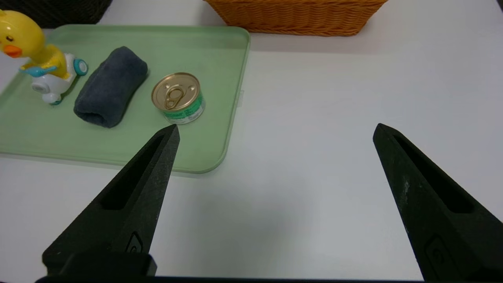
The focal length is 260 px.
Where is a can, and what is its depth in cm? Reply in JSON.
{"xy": [178, 97], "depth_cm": 32.8}
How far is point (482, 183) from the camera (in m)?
0.279
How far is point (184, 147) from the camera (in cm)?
33.2
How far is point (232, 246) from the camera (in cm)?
26.9
